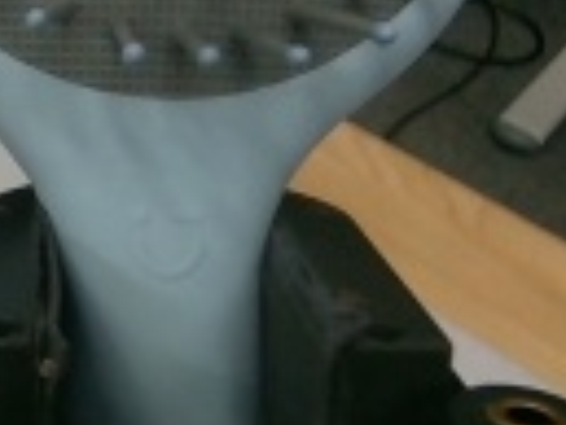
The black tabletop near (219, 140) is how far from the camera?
There isn't a black tabletop in this view.
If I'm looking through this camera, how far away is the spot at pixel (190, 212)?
That's 8.0 cm.
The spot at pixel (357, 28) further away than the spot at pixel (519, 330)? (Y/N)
N
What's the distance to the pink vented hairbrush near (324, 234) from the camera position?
I don't see a pink vented hairbrush.
